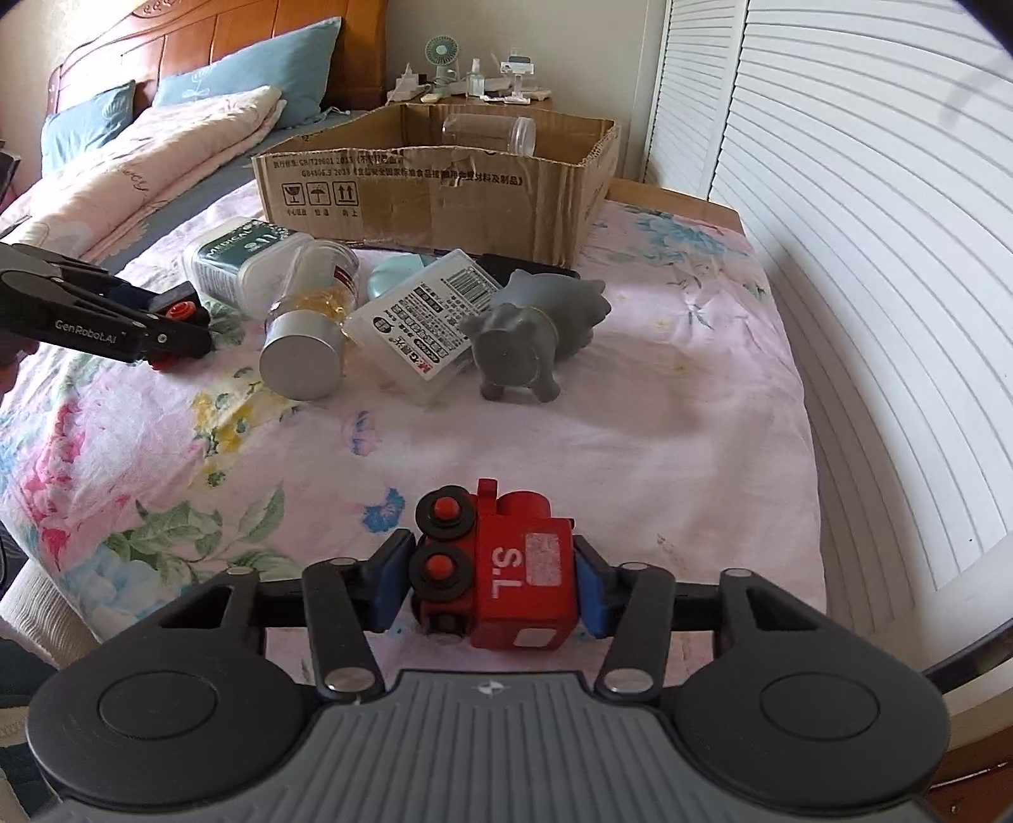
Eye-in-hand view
If this image were a map with north pointing up, which of the red toy at (490, 570) or the silver lid at (304, 347) would lie further north?
A) the silver lid B) the red toy
=> A
Ranking the objects by how close they appear to the image's bottom edge, closest first, does the red toy at (490, 570) rank above the silver lid at (304, 347)?
A) no B) yes
=> B
Suppose this photo were printed on window glass so it reads correctly from indoors. Seen from outdoors, is the silver lid at (304, 347) to the left or right of the red toy at (490, 570)?
A) right B) left
=> A
Pulled directly away from the camera, would the red toy at (490, 570) lead the way ahead of the silver lid at (304, 347)?
A) yes B) no
=> B
Suppose the frame were flipped horizontally; would the red toy at (490, 570) then be leftward of the silver lid at (304, 347)?
A) no B) yes
=> B
